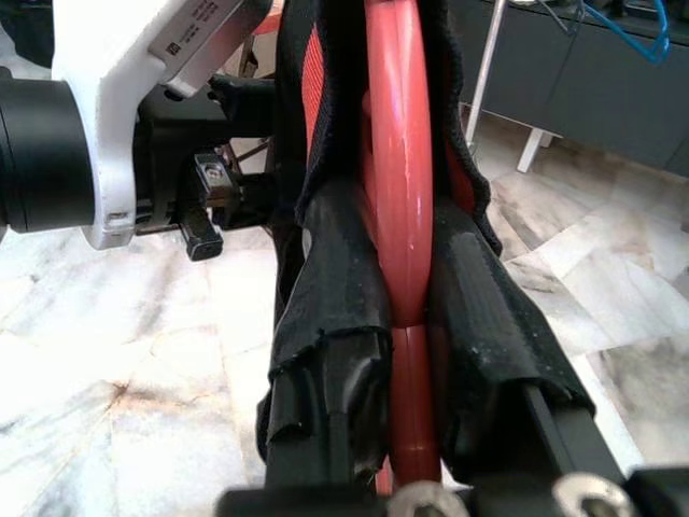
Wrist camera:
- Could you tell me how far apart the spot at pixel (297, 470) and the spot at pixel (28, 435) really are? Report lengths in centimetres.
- approximately 105.9 centimetres
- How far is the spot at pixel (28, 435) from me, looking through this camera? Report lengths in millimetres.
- approximately 862 millimetres
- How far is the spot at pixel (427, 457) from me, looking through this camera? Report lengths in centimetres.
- approximately 6.6 centimetres
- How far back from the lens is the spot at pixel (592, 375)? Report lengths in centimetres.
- approximately 100.4 centimetres
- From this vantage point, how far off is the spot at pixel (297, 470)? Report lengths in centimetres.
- approximately 6.7 centimetres
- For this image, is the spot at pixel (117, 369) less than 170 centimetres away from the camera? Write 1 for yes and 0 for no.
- 1
